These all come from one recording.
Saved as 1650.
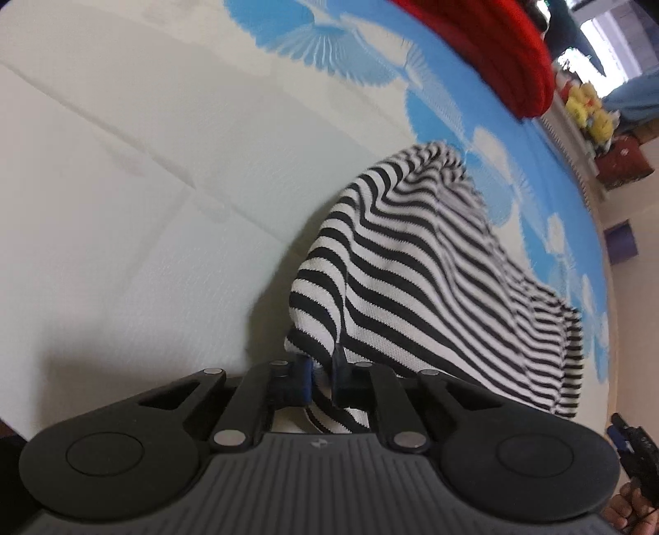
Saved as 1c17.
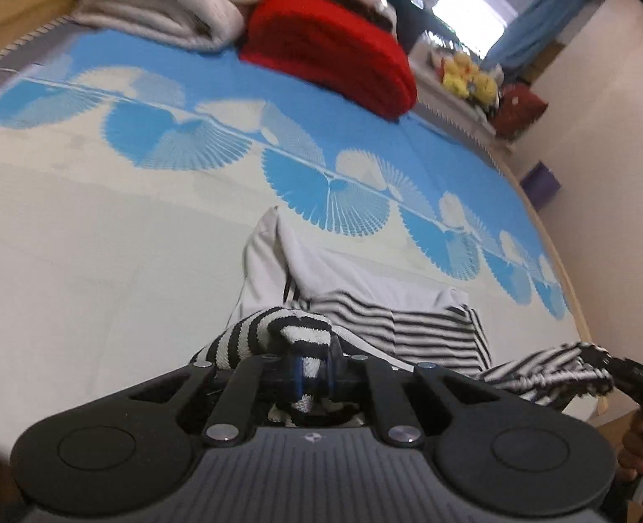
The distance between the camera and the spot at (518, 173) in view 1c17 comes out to 1.57 meters.
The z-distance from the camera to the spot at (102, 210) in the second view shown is 0.32 meters.
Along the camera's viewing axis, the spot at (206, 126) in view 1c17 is 0.50 meters out.
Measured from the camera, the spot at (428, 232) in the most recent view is 0.67 meters away.
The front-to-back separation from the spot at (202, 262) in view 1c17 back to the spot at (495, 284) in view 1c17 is 0.35 meters.
